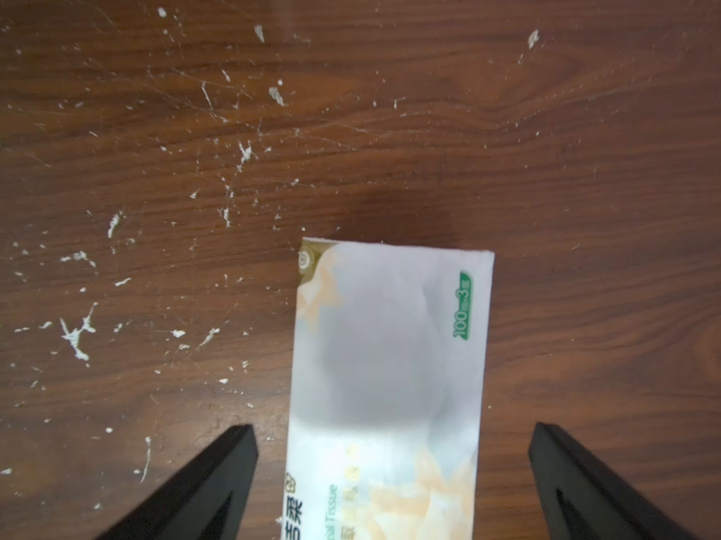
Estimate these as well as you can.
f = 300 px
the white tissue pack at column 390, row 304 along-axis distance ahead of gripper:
5 centimeters
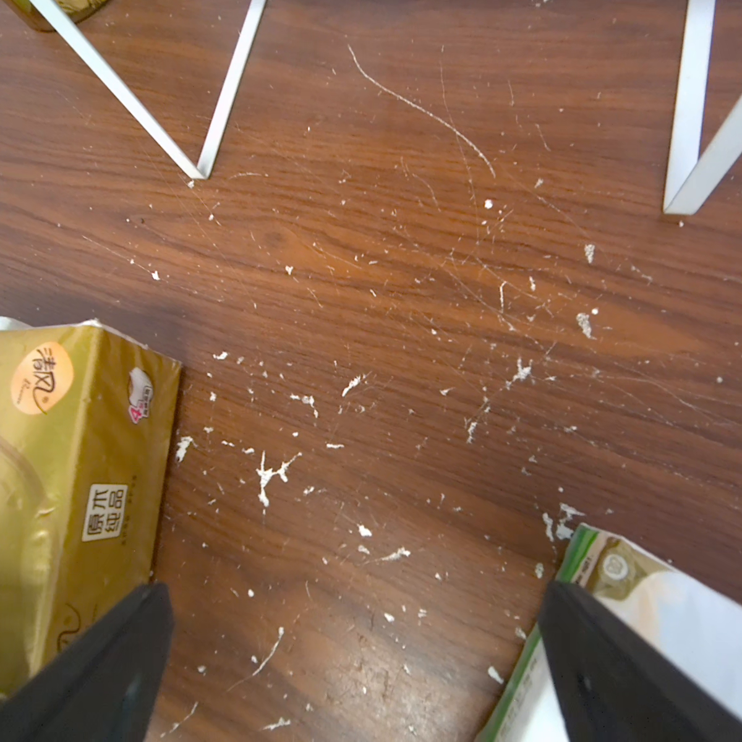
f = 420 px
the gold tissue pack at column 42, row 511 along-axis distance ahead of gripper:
7 centimeters
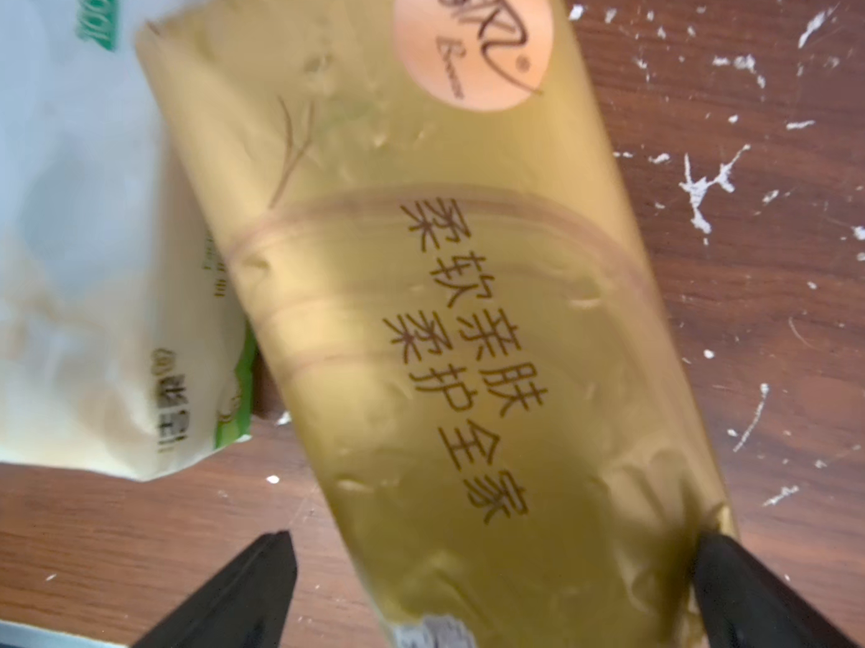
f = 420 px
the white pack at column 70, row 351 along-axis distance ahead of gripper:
2 centimeters
